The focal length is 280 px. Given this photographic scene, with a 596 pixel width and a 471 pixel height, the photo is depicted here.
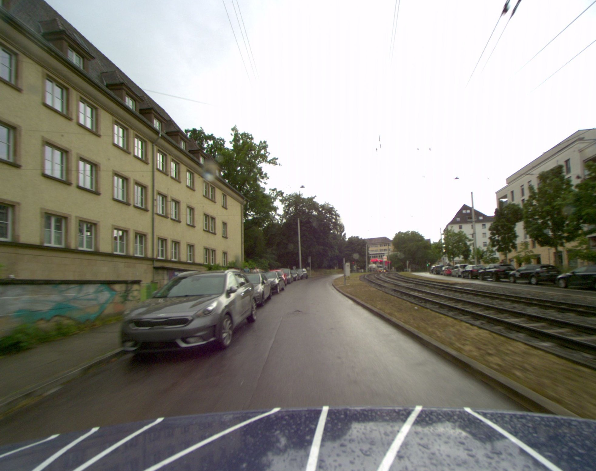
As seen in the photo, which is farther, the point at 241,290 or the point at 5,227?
the point at 5,227

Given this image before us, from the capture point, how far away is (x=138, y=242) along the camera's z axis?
2267 cm

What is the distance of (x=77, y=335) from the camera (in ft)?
22.9

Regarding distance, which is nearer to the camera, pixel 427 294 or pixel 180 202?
pixel 427 294

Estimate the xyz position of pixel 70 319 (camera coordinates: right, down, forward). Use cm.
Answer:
(-527, 201, 686)

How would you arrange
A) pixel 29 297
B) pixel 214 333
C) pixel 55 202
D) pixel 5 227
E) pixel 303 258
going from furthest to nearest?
1. pixel 303 258
2. pixel 55 202
3. pixel 5 227
4. pixel 29 297
5. pixel 214 333

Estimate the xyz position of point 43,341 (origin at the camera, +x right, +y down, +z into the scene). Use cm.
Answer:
(-525, 224, 611)

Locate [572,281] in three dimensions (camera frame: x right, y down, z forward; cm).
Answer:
(1656, 268, 1472)

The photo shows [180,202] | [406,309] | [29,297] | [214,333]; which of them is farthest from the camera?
[180,202]

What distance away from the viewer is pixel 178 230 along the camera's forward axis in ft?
89.4

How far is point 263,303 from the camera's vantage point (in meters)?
11.4

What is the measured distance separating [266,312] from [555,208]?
24.3 m

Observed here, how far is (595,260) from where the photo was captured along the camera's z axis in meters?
35.4

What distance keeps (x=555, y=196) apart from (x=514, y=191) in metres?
44.9

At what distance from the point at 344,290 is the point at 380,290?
3.01 meters

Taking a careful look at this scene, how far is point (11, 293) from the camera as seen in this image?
18.7 ft

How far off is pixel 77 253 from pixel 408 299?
18633 millimetres

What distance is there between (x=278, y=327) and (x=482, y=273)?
87.1 feet

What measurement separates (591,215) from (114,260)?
30079 millimetres

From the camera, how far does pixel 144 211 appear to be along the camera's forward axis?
23446 mm

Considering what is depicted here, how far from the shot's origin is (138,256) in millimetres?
22519

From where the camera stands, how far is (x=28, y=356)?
5.52m

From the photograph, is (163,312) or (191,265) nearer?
(163,312)
